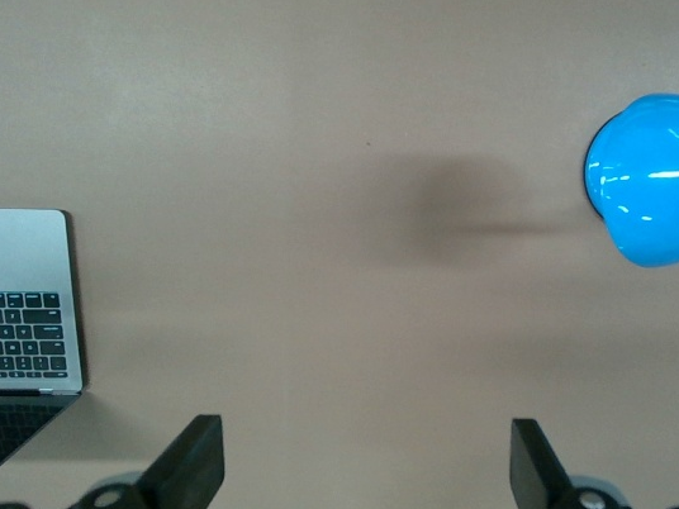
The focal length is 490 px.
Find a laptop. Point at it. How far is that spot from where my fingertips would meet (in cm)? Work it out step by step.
Where the fingertips would meet: pixel (371, 428), depth ~ 16.4 cm
Laptop: pixel (38, 336), depth ~ 54.5 cm
Ahead = object depth - fingertip depth = 54.5 - 16.4 = 38.1 cm
Right of the fingertips ~ -39.9 cm
Down from the fingertips ~ 3.7 cm
Straight-line distance = sqrt(ahead**2 + right**2 + down**2) = sqrt(38.1**2 + (-39.9)**2 + 3.7**2) = 55.3 cm
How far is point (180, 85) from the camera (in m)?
0.51
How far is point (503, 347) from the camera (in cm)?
57.8
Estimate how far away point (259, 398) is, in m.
0.58
